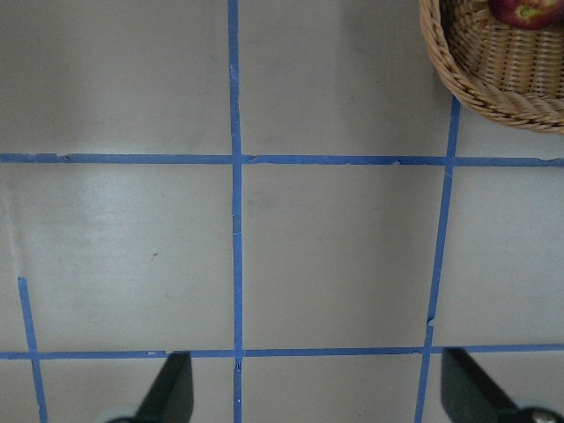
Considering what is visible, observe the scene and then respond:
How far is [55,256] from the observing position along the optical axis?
45.9 cm

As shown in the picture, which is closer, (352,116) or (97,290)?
(352,116)

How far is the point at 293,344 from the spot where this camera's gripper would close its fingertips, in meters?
0.36

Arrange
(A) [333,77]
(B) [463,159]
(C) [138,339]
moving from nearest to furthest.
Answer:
(A) [333,77]
(B) [463,159]
(C) [138,339]

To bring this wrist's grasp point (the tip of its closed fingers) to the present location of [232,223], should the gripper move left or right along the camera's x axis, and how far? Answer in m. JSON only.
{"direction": "left", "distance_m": 0.070}

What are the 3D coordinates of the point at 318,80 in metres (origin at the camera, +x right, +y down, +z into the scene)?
(0.036, -0.136, 0.425)

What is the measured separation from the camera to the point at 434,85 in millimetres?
432

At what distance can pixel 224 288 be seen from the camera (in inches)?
18.88

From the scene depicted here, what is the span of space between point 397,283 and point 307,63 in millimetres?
271

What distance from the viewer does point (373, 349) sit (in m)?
0.51

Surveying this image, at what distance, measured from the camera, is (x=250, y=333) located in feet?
1.63

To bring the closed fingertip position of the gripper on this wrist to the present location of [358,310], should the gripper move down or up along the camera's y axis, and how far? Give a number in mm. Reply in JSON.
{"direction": "down", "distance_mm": 62}

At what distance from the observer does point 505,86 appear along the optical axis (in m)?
0.42

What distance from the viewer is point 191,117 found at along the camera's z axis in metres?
0.43

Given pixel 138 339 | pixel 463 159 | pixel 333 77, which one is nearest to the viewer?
pixel 333 77

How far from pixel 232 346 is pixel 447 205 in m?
0.30

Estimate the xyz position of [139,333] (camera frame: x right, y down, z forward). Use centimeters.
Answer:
(-17.2, 14.6, 48.9)

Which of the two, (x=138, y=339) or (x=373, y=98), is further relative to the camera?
(x=138, y=339)

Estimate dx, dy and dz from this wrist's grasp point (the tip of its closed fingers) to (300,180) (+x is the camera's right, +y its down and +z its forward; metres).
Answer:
(0.006, -0.092, 0.290)

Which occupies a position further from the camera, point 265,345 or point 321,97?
point 265,345

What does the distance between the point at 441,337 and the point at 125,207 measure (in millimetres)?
410

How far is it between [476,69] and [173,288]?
0.41 m

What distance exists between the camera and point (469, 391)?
0.402 feet

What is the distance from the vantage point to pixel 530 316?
1.680 ft

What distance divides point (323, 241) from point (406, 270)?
10.7cm

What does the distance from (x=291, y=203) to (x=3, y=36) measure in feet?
1.09

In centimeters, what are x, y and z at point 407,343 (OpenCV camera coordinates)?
(15.4, 16.5, 51.2)
